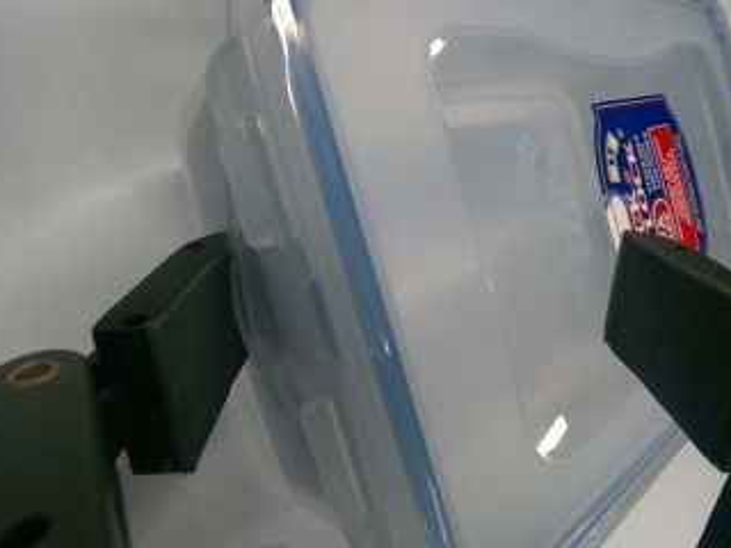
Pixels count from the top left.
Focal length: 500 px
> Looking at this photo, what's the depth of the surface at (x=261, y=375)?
The surface at (x=261, y=375) sits about 10.7 centimeters away.
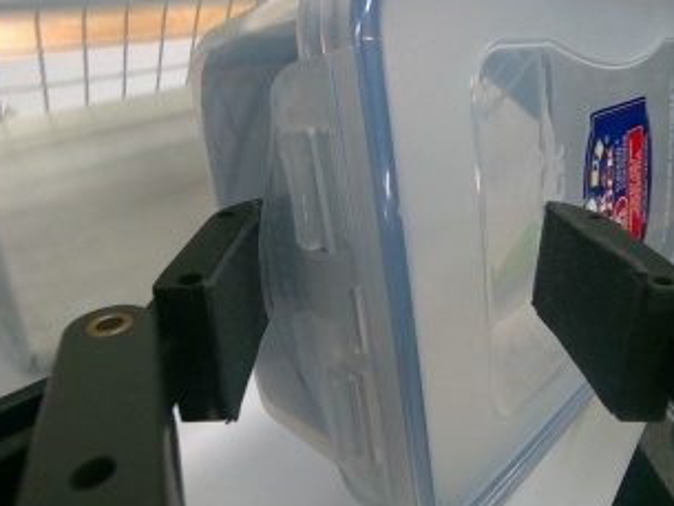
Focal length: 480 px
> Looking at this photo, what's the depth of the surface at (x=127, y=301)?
The surface at (x=127, y=301) sits about 26.8 centimeters away.
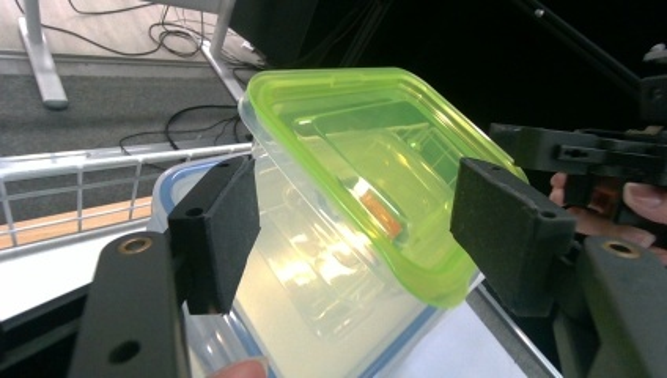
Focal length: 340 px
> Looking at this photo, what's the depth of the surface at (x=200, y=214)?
The surface at (x=200, y=214) sits about 7.6 centimeters away.
